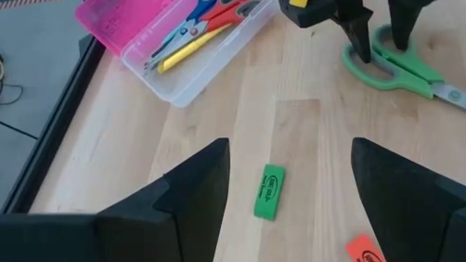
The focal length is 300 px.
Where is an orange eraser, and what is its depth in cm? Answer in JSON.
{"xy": [367, 247], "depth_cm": 23.5}
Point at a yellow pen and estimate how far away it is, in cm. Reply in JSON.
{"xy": [176, 57], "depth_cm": 39.9}
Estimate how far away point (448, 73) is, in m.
0.291
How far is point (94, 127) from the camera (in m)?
0.401
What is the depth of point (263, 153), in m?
0.309
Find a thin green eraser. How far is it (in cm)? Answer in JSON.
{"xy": [274, 173], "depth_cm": 28.8}
